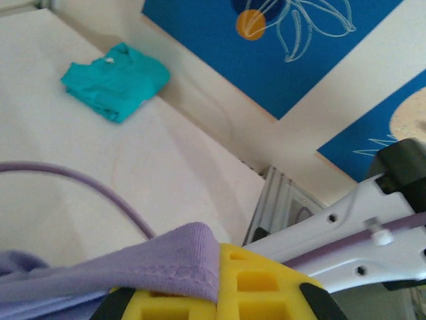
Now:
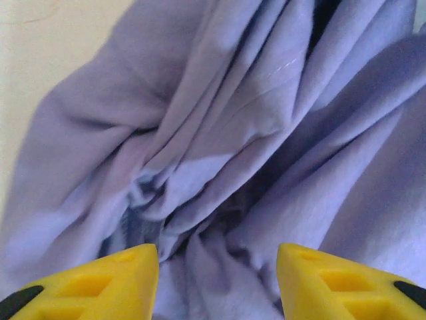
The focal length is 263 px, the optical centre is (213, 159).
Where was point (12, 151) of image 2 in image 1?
out of view
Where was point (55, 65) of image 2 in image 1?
out of view
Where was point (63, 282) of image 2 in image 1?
on the gripper
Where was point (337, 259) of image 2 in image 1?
on the gripper
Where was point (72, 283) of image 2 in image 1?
on the gripper
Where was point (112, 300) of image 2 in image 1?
on the gripper
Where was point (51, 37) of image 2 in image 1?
out of view
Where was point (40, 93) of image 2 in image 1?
out of view
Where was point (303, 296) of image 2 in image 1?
on the gripper
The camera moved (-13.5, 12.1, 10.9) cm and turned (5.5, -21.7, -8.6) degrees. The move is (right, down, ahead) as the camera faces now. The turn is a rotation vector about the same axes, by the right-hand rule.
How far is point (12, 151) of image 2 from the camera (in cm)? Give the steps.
Same point in image 1: out of view, so can't triangulate
Depth ~ 25.7 cm
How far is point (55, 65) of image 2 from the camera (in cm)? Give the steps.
Same point in image 1: out of view, so can't triangulate
Depth ~ 33.3 cm
